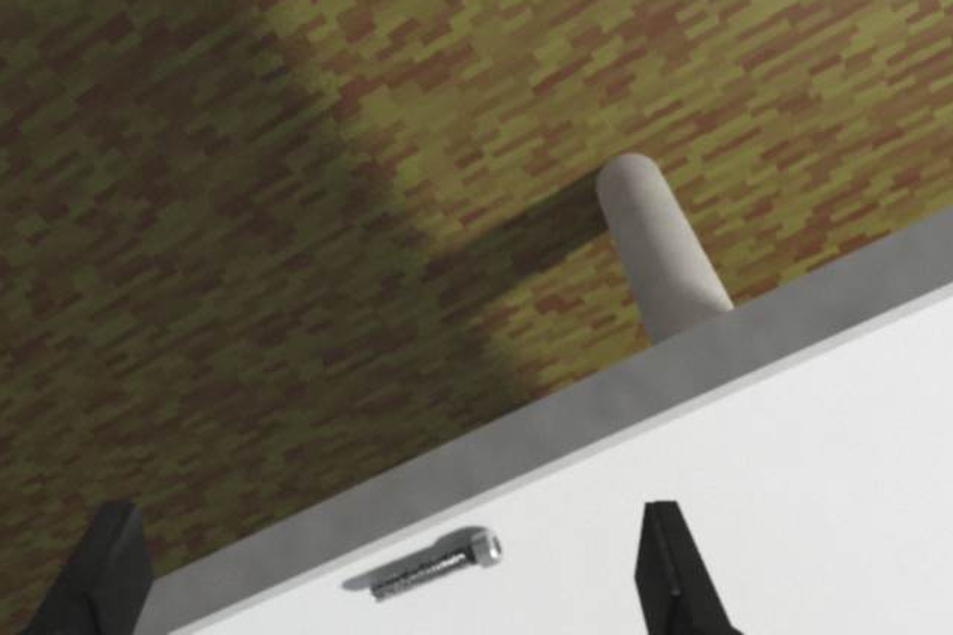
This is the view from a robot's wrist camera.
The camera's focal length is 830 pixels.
Along the tool's pointing axis, how far past the tip is the bolt? In mm, please. Use a full sentence.

In the gripper's forward direction, the gap from the tips to the bolt measures 51 mm.

Along the tool's pointing axis, how far past the tip is the spot at (466, 517)? In mm, please. Use a full sentence.

In the gripper's forward direction, the gap from the tips to the spot at (466, 517) measures 56 mm.

left/right + up/down from the gripper's centerline to the bolt
In mm, please. Use a full sentence.

To aim the arm at the bolt, jog it 7 mm to the right and 61 mm down.

Looking at the gripper, is the spot at (466, 517) off to its left or its right? Use a full sentence.

Aligning the TCP with the spot at (466, 517) requires a shift to the right.

